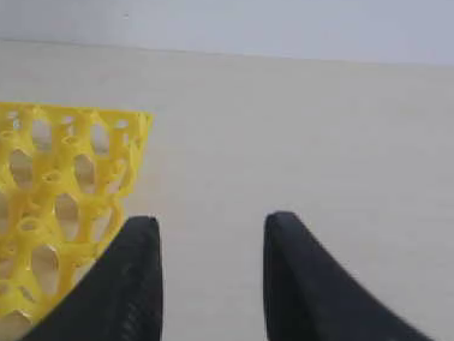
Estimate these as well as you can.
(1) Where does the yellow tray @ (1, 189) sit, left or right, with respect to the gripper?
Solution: Should be left.
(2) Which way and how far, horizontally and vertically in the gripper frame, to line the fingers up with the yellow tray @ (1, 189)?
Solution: You'd move 13.3 cm left and 12.4 cm down.
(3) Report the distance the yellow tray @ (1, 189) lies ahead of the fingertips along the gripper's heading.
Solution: Around 25.0 cm to go.
